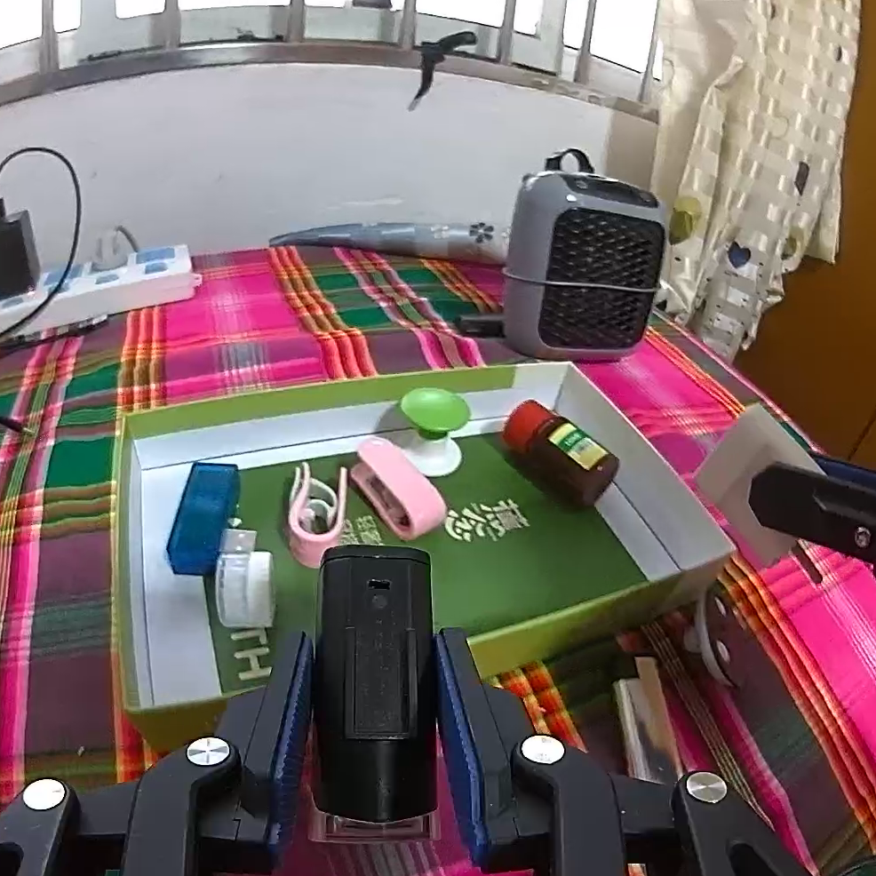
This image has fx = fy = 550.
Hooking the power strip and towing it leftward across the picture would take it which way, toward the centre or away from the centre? away from the centre
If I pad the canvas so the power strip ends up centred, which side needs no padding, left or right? right
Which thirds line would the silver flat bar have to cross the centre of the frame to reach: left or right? left
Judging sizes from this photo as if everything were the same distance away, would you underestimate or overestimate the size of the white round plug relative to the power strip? overestimate
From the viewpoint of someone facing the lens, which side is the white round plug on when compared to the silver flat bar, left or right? right
